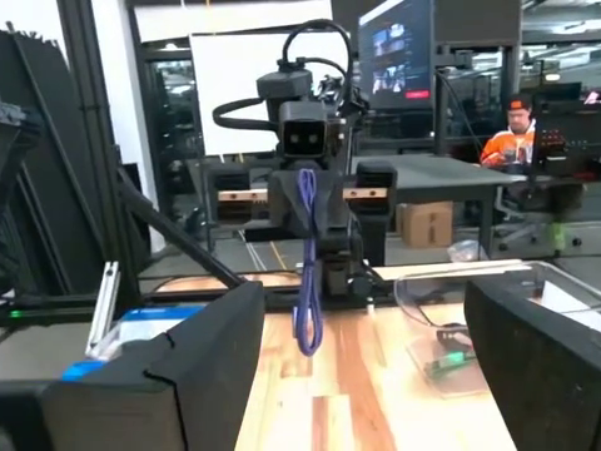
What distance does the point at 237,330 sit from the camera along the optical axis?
8.3 centimetres

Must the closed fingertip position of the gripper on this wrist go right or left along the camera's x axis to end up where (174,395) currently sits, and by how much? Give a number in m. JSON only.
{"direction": "left", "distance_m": 0.037}

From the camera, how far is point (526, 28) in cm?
326.5

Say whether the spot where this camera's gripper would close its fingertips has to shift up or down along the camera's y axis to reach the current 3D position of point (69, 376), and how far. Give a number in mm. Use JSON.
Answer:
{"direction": "down", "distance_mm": 142}

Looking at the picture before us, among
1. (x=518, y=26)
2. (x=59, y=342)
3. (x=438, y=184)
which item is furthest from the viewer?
(x=518, y=26)

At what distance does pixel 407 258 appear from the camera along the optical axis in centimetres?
304.7

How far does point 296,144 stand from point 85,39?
406 mm

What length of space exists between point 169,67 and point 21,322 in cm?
314.8

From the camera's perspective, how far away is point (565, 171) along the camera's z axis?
2.012 metres

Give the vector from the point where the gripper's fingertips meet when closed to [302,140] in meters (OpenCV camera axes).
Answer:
(-0.016, -0.100, 0.286)

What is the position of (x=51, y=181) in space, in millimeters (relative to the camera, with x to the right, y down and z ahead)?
(-1535, -276, 2628)

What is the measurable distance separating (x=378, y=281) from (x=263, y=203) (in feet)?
1.249

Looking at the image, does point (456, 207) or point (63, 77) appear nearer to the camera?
point (63, 77)

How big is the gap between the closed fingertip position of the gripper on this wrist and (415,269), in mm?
773

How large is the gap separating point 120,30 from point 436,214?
2832 mm

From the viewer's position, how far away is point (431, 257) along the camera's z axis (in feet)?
10.002

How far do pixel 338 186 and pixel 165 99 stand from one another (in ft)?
11.532

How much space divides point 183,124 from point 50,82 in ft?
3.469

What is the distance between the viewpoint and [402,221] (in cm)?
337.2

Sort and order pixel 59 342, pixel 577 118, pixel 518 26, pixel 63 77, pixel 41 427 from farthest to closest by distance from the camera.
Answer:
pixel 518 26
pixel 63 77
pixel 577 118
pixel 59 342
pixel 41 427

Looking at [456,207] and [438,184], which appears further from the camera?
[456,207]

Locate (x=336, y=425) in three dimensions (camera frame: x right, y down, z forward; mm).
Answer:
(40, 217, 438)

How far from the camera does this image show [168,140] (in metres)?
3.634

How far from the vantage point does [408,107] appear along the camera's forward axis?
3.612 feet

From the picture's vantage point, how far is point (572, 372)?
62 mm

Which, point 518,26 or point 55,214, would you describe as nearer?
point 55,214

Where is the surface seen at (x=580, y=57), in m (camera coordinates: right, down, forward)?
(2.392, -1.441, 3.261)
